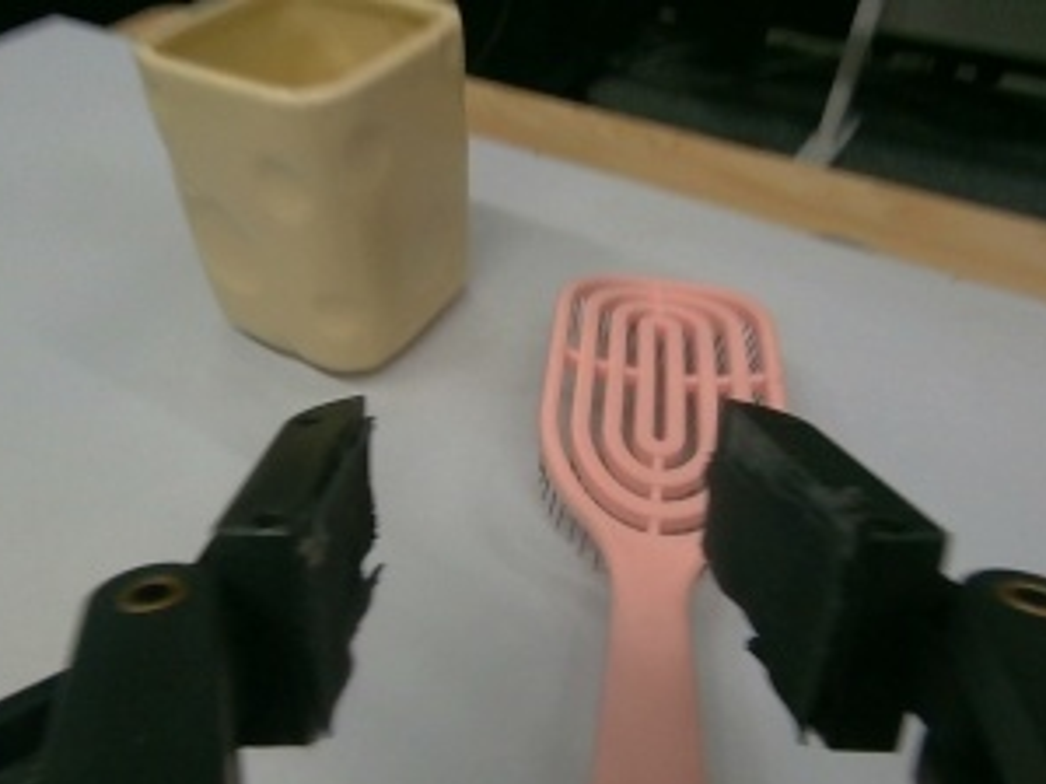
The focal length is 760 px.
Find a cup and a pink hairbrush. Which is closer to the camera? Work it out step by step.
Cup: pixel (327, 183), depth: about 22.1 cm
Pink hairbrush: pixel (662, 348), depth: about 25.0 cm
Compare the depths: 22.1 < 25.0
Closer to the camera: cup
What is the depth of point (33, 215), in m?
0.373
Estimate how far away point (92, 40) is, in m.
0.517
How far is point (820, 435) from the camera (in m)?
0.087
